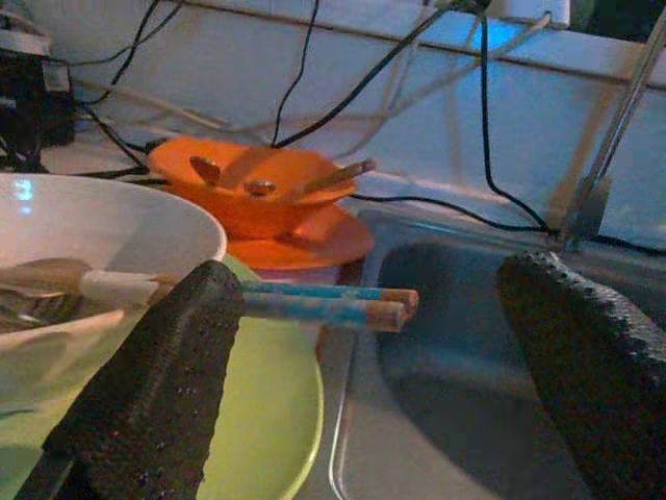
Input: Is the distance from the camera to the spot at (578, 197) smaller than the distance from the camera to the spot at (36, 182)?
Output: no
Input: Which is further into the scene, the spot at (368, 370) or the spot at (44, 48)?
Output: the spot at (44, 48)
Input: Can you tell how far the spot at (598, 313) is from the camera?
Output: 7.1 cm
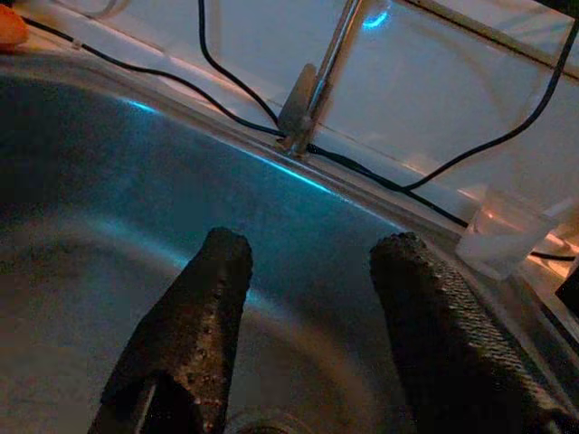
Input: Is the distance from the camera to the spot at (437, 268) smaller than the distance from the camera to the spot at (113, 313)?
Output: yes
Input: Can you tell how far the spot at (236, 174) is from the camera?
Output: 39.4 cm
